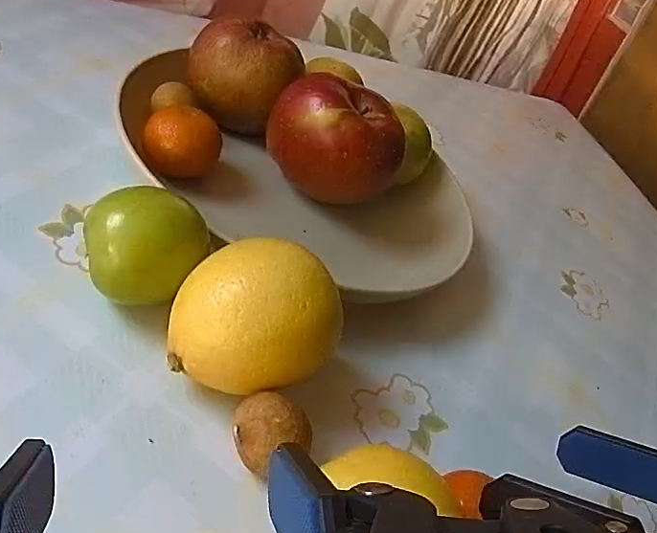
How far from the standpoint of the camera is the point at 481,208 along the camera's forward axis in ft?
1.51

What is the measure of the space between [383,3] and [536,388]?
0.47 m

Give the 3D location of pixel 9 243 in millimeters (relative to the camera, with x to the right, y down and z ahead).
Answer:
(-126, -10, 266)

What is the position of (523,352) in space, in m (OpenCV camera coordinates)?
(0.104, 0.044, 0.369)

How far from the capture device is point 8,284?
0.826ft

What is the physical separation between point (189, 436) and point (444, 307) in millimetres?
168

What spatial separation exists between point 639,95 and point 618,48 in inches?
2.52

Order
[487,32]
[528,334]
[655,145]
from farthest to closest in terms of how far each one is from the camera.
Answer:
[655,145]
[487,32]
[528,334]

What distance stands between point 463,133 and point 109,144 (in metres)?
0.29

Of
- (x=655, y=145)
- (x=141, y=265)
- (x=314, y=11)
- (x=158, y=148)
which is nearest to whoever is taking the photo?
(x=141, y=265)

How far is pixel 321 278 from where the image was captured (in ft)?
0.83

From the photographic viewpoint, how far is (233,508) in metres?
0.23

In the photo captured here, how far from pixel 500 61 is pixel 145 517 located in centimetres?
68.6

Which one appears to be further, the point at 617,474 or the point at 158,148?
the point at 158,148

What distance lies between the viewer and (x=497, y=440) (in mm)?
313

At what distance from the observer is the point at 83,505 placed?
0.21 metres

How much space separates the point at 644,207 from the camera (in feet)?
2.02

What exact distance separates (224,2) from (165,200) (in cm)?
42.9

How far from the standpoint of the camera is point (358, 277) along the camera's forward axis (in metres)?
0.34

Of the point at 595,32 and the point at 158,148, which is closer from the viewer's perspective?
the point at 158,148

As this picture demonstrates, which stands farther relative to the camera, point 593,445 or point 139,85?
point 139,85

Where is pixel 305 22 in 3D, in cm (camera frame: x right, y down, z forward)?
(-1.6, -23.9, 67.9)

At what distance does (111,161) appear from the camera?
1.087 ft
